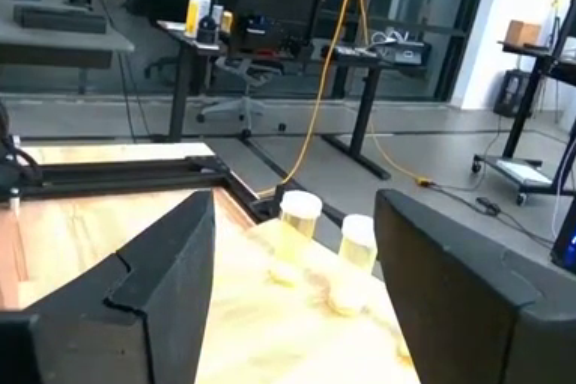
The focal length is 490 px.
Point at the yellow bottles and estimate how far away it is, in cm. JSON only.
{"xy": [301, 216], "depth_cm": 32.8}
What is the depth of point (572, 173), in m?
3.608
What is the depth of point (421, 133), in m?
4.737
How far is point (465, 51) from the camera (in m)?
5.633
